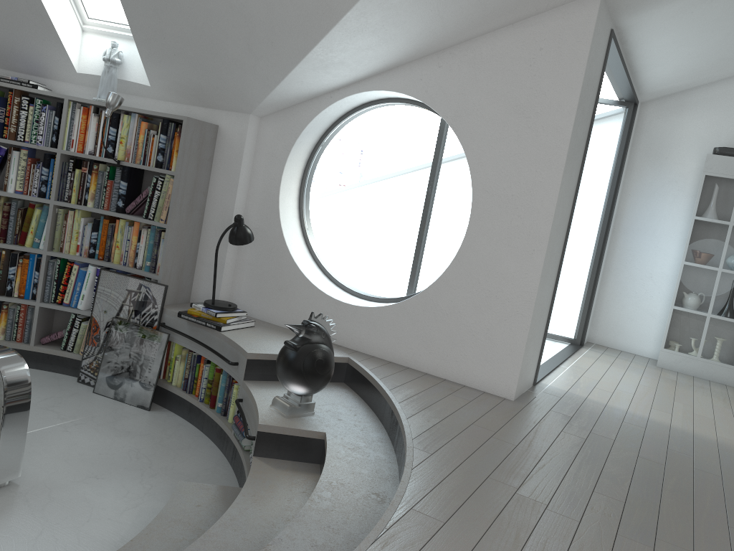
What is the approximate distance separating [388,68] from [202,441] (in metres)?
2.73

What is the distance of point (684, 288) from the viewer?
25.7m

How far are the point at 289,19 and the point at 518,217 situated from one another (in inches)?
69.5

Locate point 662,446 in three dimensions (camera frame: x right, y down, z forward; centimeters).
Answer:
(164, 106, 353)

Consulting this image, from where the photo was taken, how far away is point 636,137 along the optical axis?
20.8 ft

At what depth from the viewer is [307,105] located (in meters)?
4.55

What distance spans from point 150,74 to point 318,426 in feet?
9.53

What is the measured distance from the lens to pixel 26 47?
15.1 ft

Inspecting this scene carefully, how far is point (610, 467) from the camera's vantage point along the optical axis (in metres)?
3.05

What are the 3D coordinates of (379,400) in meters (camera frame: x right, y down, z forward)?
(0.07, 0.83, 3.65)

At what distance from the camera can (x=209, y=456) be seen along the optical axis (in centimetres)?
391

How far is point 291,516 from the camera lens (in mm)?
2724

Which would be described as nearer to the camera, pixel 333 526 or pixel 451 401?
pixel 333 526

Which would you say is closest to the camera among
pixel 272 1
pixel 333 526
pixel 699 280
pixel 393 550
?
pixel 393 550

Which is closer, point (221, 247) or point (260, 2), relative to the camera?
point (260, 2)

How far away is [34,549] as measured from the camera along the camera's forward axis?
107 inches

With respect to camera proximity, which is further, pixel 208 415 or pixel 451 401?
pixel 208 415

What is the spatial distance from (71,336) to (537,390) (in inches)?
135

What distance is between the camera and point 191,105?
483cm

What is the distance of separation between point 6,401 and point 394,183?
22.1 metres

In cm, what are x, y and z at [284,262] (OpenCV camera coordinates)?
(-60, 4, 464)

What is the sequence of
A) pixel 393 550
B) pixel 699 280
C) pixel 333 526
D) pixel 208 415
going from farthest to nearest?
pixel 699 280 > pixel 208 415 > pixel 333 526 > pixel 393 550

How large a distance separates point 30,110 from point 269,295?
86.2 inches
